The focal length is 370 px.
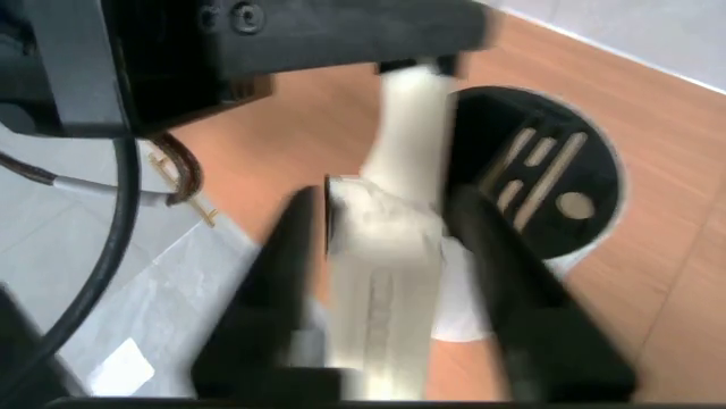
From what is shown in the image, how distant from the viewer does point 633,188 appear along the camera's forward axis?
461mm

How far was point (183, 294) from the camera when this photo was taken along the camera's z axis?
1252 millimetres

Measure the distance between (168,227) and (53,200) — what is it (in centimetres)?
36.4

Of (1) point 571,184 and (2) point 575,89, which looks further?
(2) point 575,89

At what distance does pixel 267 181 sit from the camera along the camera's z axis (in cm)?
50.8

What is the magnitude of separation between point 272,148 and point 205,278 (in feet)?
2.96

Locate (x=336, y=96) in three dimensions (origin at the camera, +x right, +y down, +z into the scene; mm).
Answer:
(-41, -170, 595)

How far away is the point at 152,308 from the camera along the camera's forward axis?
4.055ft

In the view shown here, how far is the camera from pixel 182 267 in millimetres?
1294

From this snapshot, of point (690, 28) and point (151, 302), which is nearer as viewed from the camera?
point (690, 28)

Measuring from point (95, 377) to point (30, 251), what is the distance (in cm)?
46.3

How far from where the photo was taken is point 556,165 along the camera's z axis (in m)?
0.25

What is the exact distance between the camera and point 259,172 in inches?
20.40

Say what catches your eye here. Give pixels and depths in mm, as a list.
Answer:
- lid [549,181]: 244 mm

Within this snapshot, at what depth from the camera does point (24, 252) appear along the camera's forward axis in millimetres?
937

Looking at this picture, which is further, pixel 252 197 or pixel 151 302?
pixel 151 302

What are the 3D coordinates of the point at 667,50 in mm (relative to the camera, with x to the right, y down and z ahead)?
(433, -215, 522)

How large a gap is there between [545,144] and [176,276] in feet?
4.32
